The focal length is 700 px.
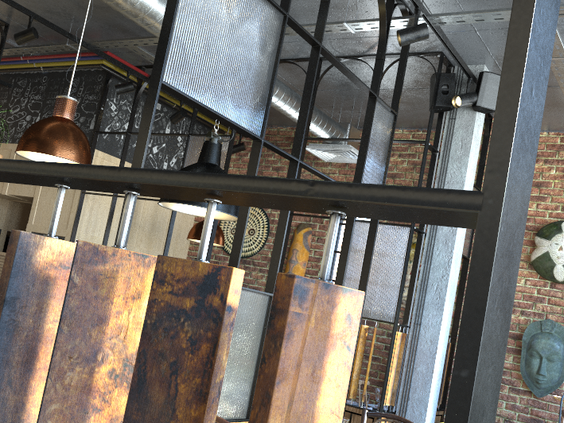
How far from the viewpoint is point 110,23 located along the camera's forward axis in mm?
5496

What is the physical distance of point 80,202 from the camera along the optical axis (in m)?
6.46

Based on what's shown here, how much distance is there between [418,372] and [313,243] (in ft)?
8.30

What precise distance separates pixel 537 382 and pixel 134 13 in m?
4.24

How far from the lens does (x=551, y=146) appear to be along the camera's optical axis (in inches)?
246

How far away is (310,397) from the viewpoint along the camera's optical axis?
39cm

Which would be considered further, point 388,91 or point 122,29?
point 388,91

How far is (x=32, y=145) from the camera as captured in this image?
10.4 feet

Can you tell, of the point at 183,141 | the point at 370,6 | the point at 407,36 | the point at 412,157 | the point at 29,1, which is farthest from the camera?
the point at 183,141

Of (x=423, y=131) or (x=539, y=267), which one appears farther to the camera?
(x=423, y=131)

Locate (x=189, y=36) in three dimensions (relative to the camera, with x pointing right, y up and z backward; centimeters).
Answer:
(-36, 67, -267)

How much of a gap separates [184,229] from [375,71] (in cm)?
416

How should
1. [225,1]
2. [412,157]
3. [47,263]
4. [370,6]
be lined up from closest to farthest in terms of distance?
[47,263], [225,1], [370,6], [412,157]

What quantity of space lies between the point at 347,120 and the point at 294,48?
1774 millimetres

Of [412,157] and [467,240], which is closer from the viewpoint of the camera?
[467,240]

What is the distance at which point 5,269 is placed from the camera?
0.50 m

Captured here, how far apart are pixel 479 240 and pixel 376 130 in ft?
12.9

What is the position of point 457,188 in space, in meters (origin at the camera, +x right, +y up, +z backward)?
(1.21, 0.16, -4.98)

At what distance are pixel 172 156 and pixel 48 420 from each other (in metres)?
7.24

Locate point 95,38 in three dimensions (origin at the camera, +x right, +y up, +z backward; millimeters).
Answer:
(-1593, 1478, -5906)

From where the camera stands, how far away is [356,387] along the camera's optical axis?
478 centimetres

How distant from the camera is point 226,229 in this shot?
303 inches

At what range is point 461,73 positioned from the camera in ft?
16.9
